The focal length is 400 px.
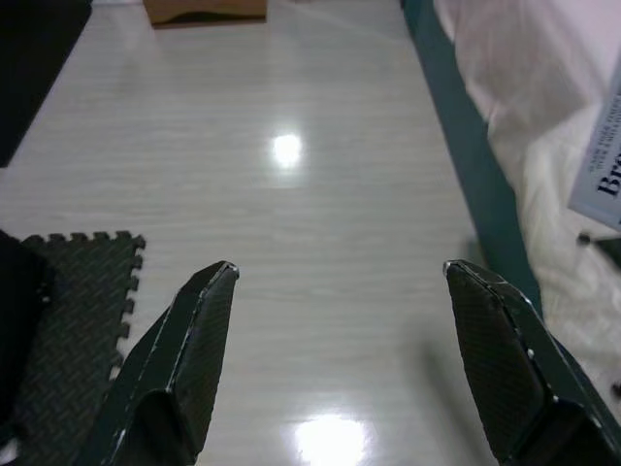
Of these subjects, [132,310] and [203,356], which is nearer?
[203,356]

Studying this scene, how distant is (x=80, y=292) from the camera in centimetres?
90.7

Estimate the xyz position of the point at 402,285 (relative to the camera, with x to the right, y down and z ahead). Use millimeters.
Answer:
(191, 119, 889)

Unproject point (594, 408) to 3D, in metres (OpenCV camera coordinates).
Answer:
(0.044, 0.028, 0.064)

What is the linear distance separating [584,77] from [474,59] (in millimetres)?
335

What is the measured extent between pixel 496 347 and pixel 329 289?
0.813 metres

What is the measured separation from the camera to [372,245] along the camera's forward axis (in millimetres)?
944

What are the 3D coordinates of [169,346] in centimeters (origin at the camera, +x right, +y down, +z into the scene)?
(-2.7, 2.1, 7.4)

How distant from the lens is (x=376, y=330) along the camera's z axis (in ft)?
2.762

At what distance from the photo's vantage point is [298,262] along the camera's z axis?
0.926 meters

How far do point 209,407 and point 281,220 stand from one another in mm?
905

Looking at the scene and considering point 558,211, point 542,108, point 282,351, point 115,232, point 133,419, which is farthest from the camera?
point 115,232

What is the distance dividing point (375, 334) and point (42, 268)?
74.0cm

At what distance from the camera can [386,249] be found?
0.938m

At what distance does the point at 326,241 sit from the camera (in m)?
0.954

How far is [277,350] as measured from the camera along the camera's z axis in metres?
0.830

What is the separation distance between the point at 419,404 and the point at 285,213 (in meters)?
0.520

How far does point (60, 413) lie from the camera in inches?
30.81

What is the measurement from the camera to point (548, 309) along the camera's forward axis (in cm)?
55.0

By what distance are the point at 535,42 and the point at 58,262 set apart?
3.589 ft

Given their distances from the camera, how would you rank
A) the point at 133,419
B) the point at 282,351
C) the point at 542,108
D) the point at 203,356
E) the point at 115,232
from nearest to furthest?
the point at 133,419, the point at 203,356, the point at 542,108, the point at 282,351, the point at 115,232

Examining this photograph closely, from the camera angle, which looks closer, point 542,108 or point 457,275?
point 457,275

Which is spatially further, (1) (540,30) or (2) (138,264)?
(2) (138,264)
